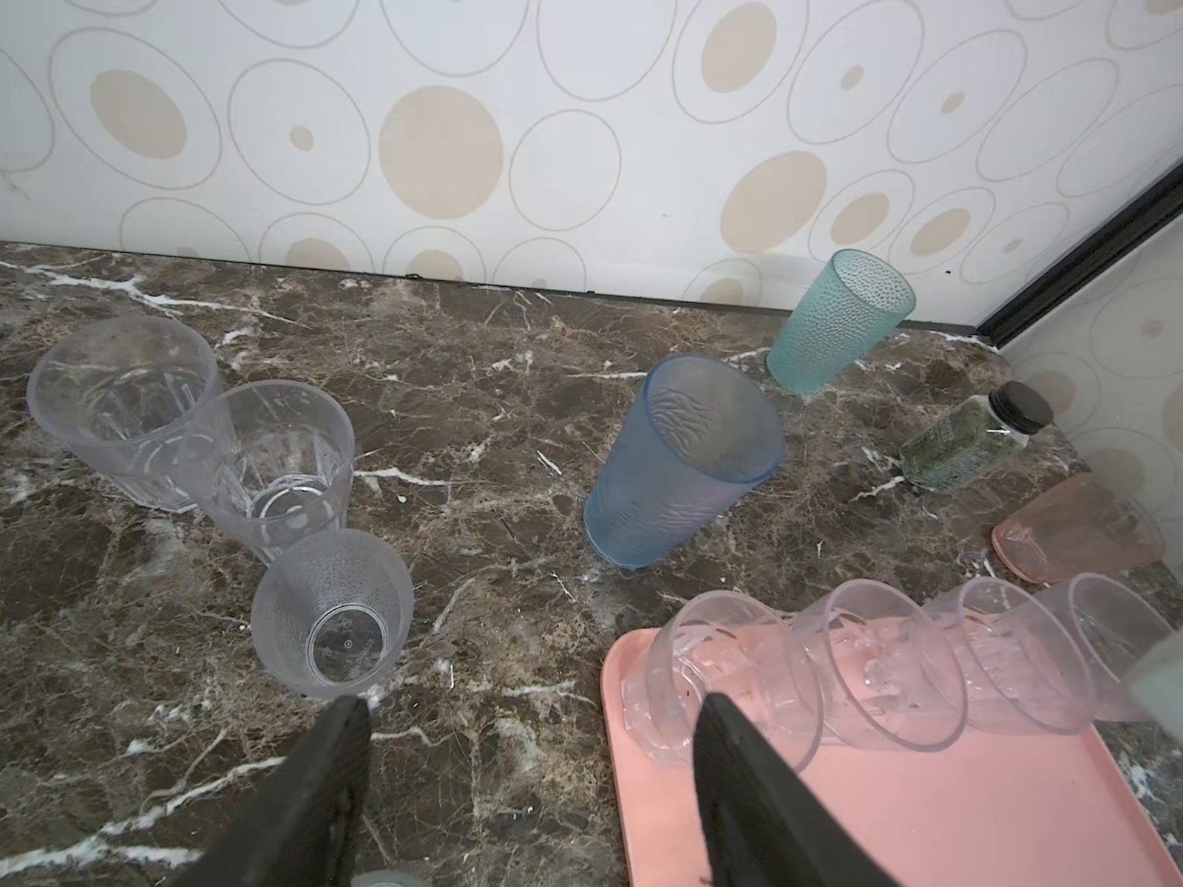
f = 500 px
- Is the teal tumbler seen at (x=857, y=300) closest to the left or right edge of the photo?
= right
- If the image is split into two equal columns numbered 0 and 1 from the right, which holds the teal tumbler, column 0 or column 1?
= column 0
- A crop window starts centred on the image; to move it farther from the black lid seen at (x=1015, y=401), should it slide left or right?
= left
